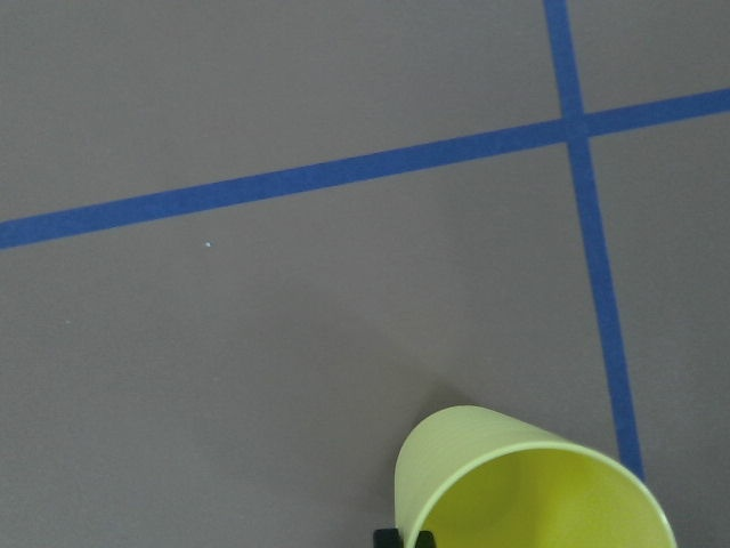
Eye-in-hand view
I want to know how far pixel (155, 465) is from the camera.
Approximately 20.9 centimetres.

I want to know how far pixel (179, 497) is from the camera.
Approximately 21.1 centimetres.

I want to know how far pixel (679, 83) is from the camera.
Approximately 23.4 centimetres.

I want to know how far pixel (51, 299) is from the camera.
Approximately 20.2 centimetres.

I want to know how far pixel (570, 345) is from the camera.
Approximately 22.8 centimetres.

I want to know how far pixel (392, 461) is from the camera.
Approximately 22.2 centimetres.

